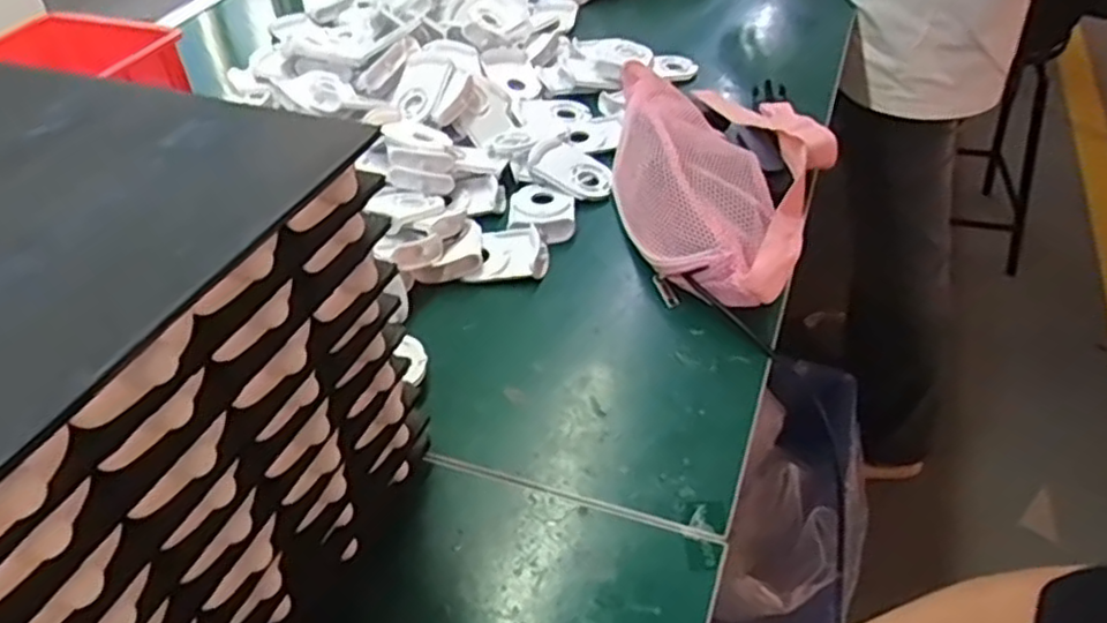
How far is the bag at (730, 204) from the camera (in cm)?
70.1
